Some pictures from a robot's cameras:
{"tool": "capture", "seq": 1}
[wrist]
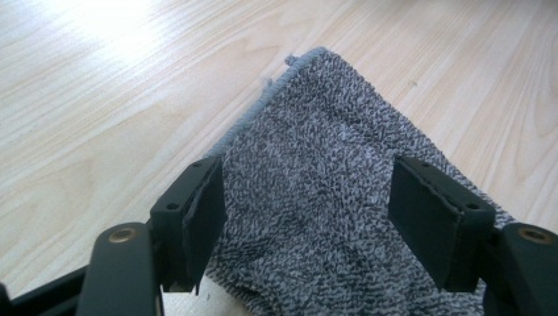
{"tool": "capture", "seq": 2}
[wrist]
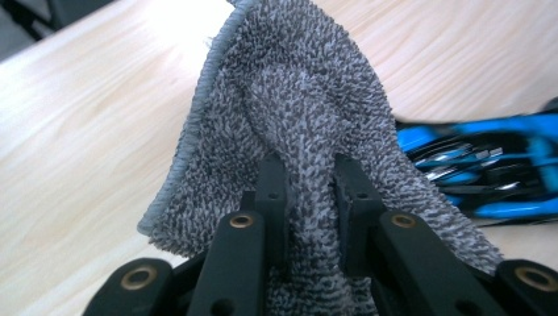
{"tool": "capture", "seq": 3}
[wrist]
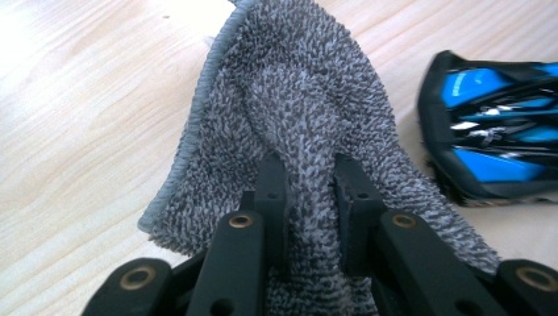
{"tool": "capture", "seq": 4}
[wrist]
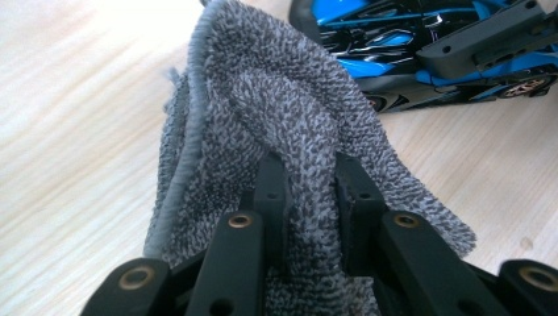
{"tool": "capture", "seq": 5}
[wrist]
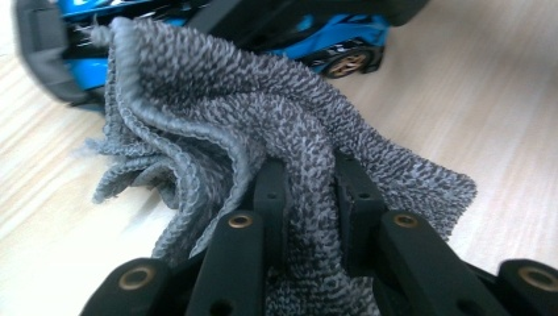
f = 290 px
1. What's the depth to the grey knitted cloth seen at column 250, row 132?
88 mm.
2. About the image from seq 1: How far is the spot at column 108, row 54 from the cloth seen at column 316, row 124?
145 mm.
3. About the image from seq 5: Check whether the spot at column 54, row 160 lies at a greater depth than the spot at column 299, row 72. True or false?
True.
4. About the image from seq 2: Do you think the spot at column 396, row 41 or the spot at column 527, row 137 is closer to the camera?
The spot at column 527, row 137.
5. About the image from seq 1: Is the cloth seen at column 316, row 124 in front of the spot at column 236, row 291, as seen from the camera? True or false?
False.
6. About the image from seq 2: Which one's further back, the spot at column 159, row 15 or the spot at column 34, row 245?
The spot at column 159, row 15.
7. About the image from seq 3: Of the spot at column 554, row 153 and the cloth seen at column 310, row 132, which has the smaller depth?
The cloth seen at column 310, row 132.
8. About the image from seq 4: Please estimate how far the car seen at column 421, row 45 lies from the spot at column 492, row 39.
30 mm.
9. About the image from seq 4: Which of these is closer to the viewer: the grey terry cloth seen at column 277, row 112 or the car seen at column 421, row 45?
The grey terry cloth.
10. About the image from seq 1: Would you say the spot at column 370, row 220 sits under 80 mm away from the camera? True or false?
False.
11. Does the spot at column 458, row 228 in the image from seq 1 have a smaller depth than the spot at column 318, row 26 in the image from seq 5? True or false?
True.
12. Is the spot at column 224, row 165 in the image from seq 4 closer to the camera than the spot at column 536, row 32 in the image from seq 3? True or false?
True.
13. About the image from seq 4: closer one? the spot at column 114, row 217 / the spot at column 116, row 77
The spot at column 114, row 217.
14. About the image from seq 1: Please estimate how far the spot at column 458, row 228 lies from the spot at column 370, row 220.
44 mm.
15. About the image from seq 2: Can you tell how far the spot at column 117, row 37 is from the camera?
266 mm.
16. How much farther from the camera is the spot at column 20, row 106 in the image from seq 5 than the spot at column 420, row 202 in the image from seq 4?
28 mm.
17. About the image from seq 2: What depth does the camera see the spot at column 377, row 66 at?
232 mm.
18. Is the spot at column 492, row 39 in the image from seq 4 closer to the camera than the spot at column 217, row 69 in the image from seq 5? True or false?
False.
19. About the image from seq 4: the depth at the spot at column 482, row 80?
137 mm.
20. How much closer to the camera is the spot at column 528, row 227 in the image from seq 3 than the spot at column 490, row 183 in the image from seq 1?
27 mm.
